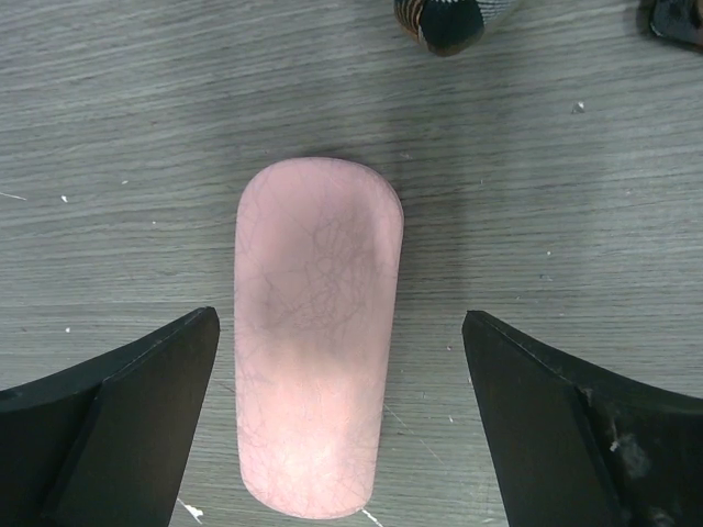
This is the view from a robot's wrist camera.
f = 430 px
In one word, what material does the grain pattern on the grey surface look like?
Wood
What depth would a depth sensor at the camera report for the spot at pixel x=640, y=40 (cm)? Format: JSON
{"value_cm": 13.7}
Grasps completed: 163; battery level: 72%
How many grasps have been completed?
163 grasps
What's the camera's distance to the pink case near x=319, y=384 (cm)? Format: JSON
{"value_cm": 16.0}
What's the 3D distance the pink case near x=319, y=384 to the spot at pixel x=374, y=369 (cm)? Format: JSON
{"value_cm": 2.1}
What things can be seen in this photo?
A pink case-like object, two dark gripper fingers, a grey wood-grain surface, and two partly visible objects at the top edge.
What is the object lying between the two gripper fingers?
It is a pink, rounded, elongated object that looks like a case.
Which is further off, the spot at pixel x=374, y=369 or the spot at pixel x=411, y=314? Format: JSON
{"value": "spot at pixel x=411, y=314"}
